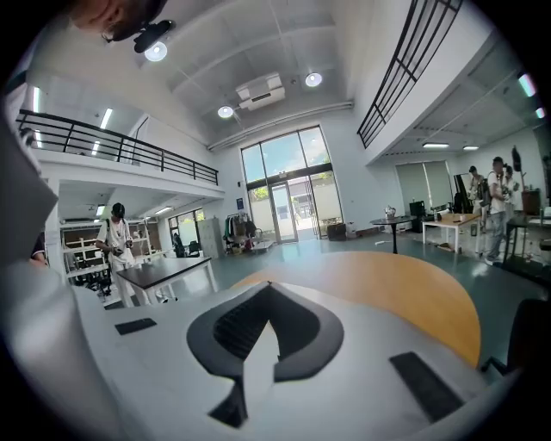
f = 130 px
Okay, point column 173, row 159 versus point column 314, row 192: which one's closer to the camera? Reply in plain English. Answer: Of point column 173, row 159 and point column 314, row 192, the lower depth value goes to point column 173, row 159.
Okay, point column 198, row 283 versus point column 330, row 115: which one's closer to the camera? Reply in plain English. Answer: Of point column 198, row 283 and point column 330, row 115, the lower depth value goes to point column 198, row 283.
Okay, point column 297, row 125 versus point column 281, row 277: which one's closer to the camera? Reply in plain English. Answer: Of point column 297, row 125 and point column 281, row 277, the lower depth value goes to point column 281, row 277.
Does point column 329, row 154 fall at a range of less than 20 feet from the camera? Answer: yes
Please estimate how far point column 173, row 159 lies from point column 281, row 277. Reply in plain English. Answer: From point column 173, row 159 to point column 281, row 277 it is 13.9 feet.
